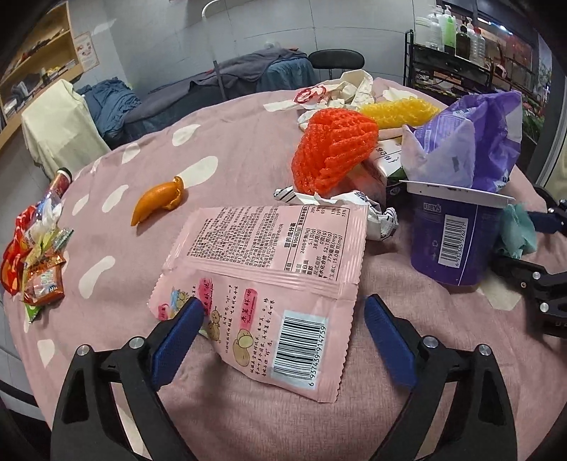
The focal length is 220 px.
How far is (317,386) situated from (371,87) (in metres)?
0.323

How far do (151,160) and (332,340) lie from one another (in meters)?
0.425

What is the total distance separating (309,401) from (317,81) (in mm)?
1383

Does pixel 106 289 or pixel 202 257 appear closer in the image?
pixel 202 257

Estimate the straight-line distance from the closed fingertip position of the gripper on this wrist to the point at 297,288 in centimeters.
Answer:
3.0

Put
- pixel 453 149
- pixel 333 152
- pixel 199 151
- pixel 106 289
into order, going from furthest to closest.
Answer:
pixel 199 151 → pixel 106 289 → pixel 333 152 → pixel 453 149

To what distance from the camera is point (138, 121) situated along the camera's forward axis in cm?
103.9

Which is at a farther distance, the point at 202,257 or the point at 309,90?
the point at 309,90

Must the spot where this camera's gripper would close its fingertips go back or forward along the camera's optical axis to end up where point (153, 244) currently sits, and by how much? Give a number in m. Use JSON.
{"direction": "forward", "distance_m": 0.063}

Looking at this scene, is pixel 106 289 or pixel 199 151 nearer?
pixel 106 289

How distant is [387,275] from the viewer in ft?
0.388

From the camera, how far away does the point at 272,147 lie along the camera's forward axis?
0.242 m

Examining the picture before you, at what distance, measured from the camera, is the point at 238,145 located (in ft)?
0.875

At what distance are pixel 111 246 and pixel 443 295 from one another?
0.346m

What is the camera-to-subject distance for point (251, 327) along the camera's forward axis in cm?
9.7

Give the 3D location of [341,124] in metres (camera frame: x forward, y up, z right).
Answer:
(0.135, 0.080, 0.040)

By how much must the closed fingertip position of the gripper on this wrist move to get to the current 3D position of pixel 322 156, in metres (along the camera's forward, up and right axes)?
(0.015, 0.092, 0.027)

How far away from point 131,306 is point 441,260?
9.13 inches

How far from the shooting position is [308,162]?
15.7 cm

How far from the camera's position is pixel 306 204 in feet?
0.424

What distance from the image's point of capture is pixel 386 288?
0.374ft

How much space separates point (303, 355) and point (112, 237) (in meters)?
0.288

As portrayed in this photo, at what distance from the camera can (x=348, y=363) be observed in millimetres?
93

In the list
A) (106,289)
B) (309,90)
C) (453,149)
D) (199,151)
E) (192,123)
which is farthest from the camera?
(192,123)

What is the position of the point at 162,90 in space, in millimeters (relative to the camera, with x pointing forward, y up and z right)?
(1300, 1241, -1030)

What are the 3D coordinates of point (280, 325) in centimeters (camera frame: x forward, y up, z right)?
(9.5, -4.1, -0.2)

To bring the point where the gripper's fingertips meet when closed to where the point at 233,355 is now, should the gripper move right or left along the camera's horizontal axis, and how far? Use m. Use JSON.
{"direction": "left", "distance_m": 0.025}
